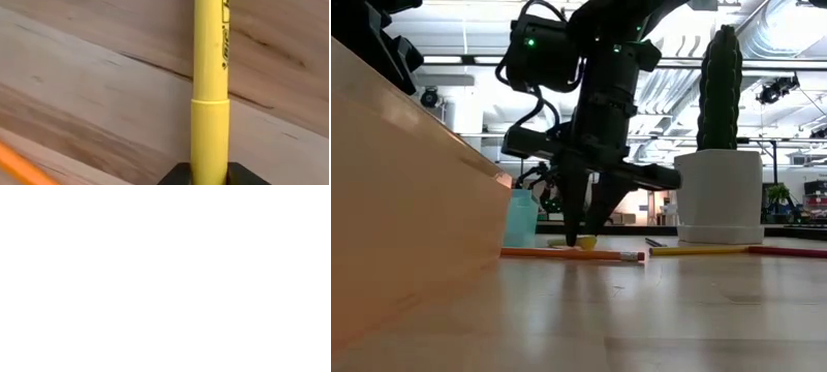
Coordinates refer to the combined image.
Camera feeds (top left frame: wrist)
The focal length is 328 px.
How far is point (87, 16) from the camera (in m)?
0.11
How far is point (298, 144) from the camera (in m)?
0.11
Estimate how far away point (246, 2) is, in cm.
9.8
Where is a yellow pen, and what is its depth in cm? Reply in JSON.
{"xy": [210, 29], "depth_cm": 9.0}
